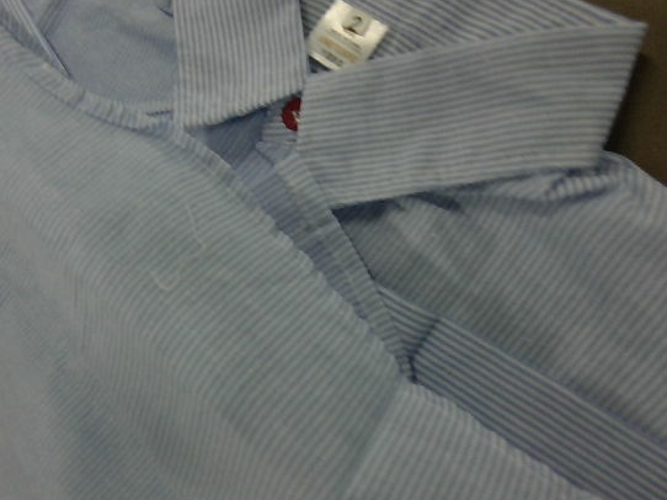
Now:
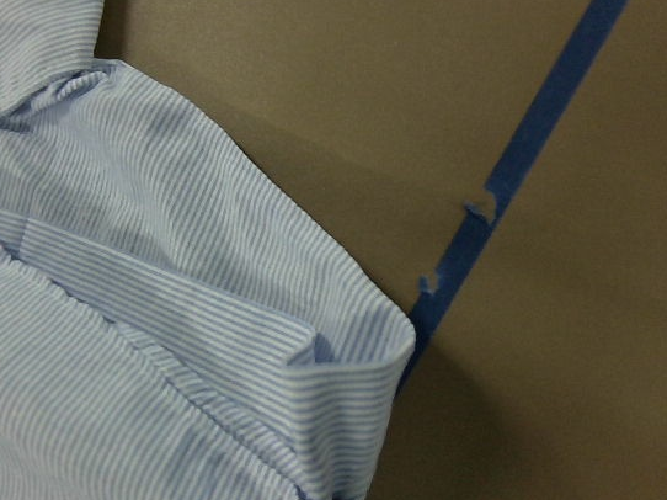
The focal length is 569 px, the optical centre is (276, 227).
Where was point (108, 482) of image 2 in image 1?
out of view
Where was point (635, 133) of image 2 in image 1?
out of view
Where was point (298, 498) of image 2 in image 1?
out of view
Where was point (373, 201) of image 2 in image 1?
out of view
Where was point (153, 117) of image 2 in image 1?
out of view
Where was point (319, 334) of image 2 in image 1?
out of view
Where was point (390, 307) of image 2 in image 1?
out of view
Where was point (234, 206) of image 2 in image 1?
out of view
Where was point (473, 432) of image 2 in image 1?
out of view
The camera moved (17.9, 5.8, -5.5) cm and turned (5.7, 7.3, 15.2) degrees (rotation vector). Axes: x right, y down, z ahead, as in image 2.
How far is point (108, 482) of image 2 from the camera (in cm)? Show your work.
Same point in image 1: out of view, so can't triangulate
Depth ≈ 16.4 cm
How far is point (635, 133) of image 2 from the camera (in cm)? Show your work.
Same point in image 1: out of view, so can't triangulate
Depth ≈ 17.8 cm
